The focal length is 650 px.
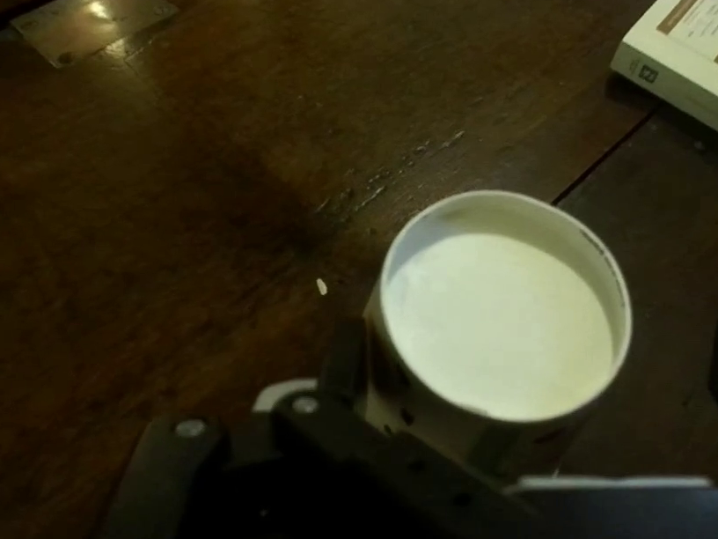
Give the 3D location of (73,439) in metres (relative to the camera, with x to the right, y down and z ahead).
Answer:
(-0.103, 0.062, 0.247)

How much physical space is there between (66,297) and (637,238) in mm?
252

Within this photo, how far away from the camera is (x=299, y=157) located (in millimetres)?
325

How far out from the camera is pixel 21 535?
0.23 m

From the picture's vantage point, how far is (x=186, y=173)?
0.32 meters

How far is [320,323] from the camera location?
0.27 m

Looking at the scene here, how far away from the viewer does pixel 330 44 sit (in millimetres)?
376

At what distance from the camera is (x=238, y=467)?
0.11m

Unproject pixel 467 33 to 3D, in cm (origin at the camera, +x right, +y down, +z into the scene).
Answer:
(6.5, -14.0, 37.7)

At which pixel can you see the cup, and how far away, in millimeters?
(501, 322), 146 millimeters

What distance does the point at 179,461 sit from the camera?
10.3cm

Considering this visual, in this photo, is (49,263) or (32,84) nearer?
(49,263)

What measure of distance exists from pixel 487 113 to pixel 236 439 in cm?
26.4

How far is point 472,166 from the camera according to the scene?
1.039ft

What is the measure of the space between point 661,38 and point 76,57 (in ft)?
1.05

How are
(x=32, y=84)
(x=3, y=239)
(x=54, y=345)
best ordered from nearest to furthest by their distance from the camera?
(x=54, y=345) → (x=3, y=239) → (x=32, y=84)

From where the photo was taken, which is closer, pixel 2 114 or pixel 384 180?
pixel 384 180

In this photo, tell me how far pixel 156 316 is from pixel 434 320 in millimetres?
164
